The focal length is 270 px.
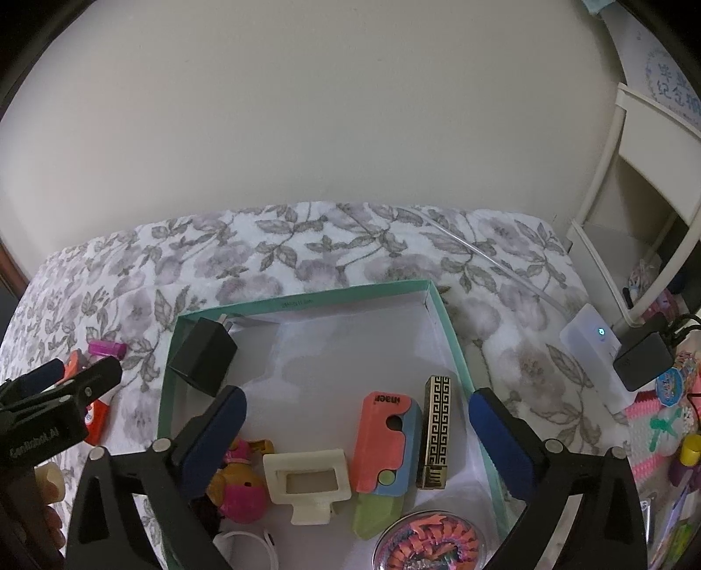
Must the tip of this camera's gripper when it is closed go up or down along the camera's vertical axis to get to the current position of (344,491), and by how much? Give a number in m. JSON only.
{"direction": "down", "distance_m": 0.071}

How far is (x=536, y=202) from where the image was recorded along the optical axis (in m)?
0.328

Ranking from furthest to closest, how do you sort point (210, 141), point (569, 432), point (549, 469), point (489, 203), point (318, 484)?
1. point (489, 203)
2. point (210, 141)
3. point (569, 432)
4. point (318, 484)
5. point (549, 469)

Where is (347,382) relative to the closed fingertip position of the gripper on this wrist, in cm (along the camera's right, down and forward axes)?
(-0.7, 1.9, 7.1)

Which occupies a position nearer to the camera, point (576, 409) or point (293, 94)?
point (576, 409)

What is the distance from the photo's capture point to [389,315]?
0.233 m

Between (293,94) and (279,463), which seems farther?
(293,94)

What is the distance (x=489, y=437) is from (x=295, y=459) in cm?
11.0

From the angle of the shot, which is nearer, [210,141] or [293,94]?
[293,94]

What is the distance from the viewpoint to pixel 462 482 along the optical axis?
150 mm

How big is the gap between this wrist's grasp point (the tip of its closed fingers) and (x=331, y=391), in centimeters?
7.4

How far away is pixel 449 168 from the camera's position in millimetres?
312

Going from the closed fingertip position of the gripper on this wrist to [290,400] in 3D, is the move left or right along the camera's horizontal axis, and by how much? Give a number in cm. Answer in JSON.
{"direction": "left", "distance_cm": 5.0}

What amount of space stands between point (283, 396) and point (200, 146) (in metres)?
0.356

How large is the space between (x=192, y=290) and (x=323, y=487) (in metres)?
0.237

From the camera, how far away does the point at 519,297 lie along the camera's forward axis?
0.803ft

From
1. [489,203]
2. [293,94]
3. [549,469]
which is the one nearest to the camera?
[549,469]

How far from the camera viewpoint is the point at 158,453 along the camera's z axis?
5.6 cm

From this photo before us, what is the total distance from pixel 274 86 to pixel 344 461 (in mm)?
382

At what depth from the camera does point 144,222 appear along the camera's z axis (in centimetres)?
37.7

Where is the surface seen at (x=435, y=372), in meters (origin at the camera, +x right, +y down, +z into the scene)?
(0.063, 0.050, 0.202)

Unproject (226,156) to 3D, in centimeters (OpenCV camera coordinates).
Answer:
(-18.2, -21.5, 30.5)

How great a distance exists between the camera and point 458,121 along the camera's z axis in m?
0.259

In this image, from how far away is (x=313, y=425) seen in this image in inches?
7.12

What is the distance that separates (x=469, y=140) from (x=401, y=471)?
36.6 cm

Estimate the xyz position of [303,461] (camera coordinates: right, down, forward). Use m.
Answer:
(-0.031, 0.090, 0.139)

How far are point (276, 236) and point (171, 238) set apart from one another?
0.591 feet
